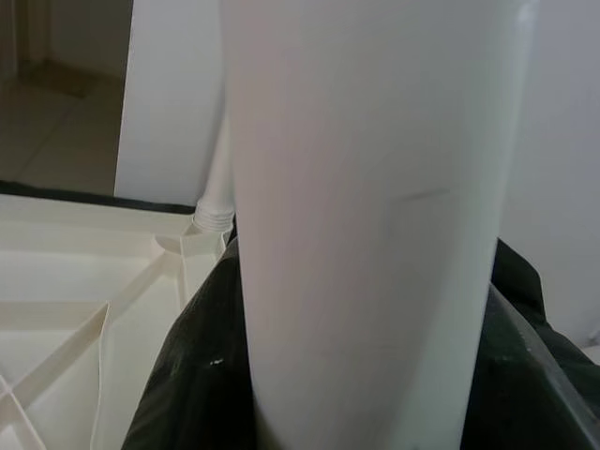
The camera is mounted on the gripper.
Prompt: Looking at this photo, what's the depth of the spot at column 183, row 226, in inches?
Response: 22.0 inches

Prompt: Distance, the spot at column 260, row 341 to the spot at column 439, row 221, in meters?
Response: 0.031 meters

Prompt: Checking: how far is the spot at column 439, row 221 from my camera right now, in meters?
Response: 0.055 meters

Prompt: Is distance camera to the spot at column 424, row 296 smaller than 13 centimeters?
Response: yes

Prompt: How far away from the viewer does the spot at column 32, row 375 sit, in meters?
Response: 0.331 meters

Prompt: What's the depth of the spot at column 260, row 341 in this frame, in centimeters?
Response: 5.6 centimeters

